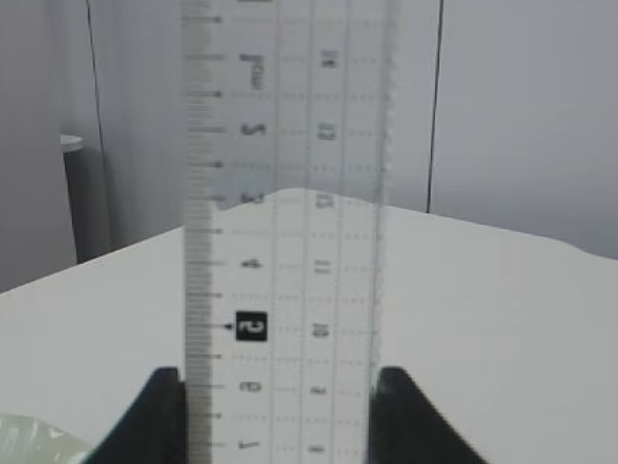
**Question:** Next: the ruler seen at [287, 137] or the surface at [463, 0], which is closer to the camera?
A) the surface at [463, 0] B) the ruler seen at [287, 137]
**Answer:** B)

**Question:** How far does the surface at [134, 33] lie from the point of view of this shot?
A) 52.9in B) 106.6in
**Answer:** A)

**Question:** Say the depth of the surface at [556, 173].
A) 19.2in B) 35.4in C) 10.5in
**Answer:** B)

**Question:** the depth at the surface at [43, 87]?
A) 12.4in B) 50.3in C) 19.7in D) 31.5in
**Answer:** B)

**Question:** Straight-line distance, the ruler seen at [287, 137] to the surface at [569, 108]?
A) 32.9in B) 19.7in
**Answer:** A)

